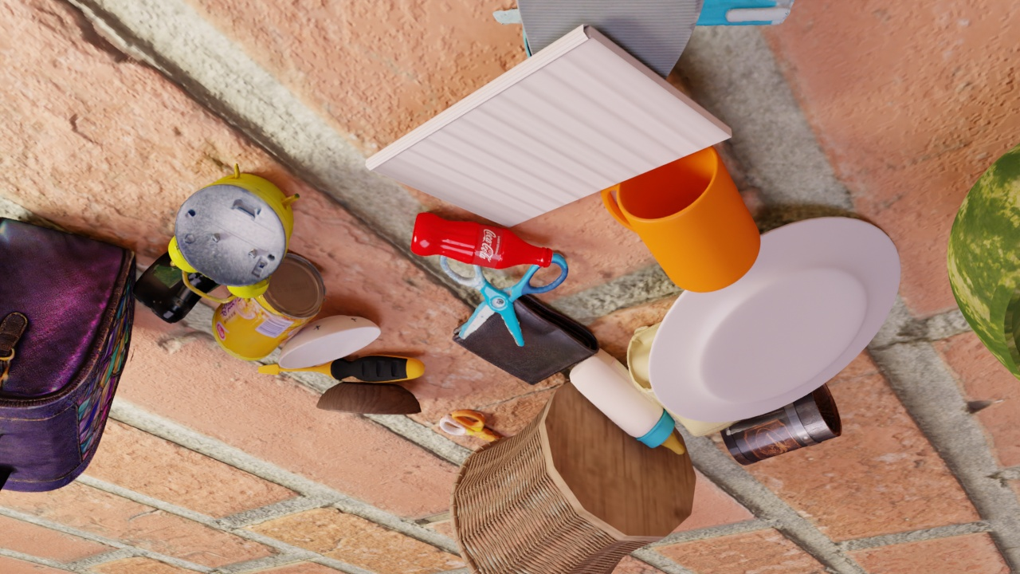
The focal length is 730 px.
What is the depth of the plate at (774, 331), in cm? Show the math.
Edge pixels: (660, 403), (890, 238)
Actual size ≈ 25.2 cm
Size in the image = √((890 - 660)² + (403 - 238)²) = 283 px
Depth = focal length × actual size / size in the image = 730 × 25.2 / 283 = 65.0 cm
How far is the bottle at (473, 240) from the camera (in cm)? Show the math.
Edge pixels: (412, 231), (552, 256)
Actual size ≈ 12.0 cm
Size in the image = √((552 - 412)² + (256 - 231)²) = 142 px
Depth = focal length × actual size / size in the image = 730 × 12.0 / 142 = 61.7 cm
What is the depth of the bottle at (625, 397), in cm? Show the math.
Edge pixels: (584, 360), (679, 454)
Actual size ≈ 14.1 cm
Size in the image = √((679 - 584)² + (454 - 360)²) = 134 px
Depth = focal length × actual size / size in the image = 730 × 14.1 / 134 = 76.8 cm
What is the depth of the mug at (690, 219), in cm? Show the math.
Edge pixels: (659, 167), (719, 290)
Actual size ≈ 10.5 cm
Size in the image = √((719 - 659)² + (290 - 167)²) = 137 px
Depth = focal length × actual size / size in the image = 730 × 10.5 / 137 = 55.9 cm
